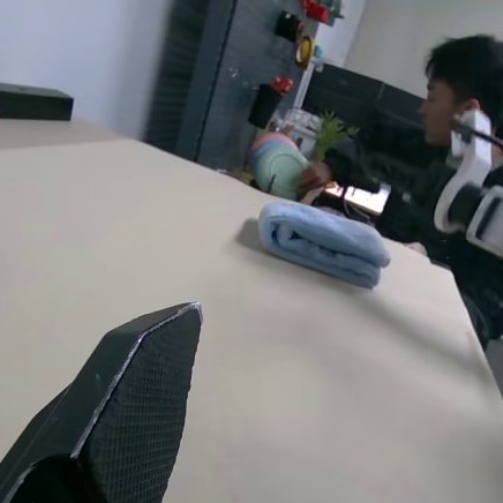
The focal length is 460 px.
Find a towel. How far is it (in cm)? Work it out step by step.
Pixel: (324, 241)
Edges: (258, 217), (388, 263)
Apparent size = √((388 - 258)² + (263 - 217)²) = 138 px
Physical size ≈ 15.6 cm
Depth = focal length × physical size / apparent size = 460 × 15.6 / 138 = 52.0 cm
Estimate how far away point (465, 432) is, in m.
0.326
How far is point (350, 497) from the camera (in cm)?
22.7
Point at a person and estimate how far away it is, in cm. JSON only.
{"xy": [479, 75], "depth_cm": 90.0}
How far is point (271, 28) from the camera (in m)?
1.310
